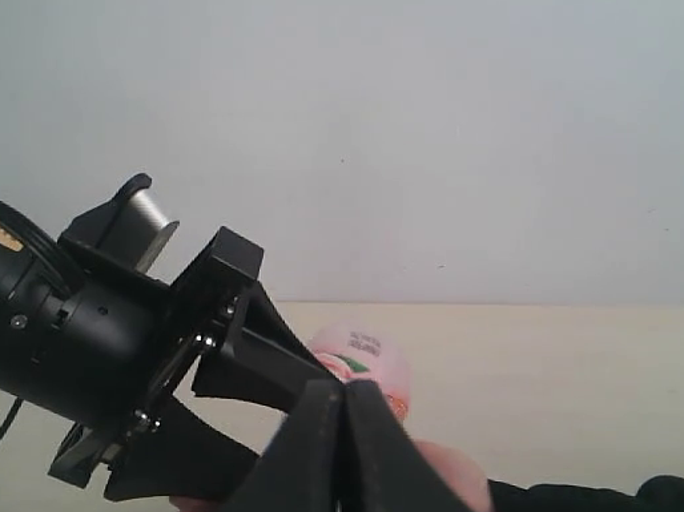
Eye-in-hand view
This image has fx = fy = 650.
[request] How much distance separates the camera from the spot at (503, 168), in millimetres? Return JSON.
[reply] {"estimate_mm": 627}
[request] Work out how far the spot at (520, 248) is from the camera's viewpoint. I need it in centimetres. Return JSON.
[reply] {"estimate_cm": 66.0}
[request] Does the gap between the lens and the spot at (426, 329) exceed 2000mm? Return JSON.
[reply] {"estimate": false}
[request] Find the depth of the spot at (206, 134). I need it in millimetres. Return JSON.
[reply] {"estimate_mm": 692}
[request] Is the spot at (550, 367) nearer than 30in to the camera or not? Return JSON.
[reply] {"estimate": true}
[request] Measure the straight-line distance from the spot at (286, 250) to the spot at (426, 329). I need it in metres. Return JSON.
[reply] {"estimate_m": 0.181}
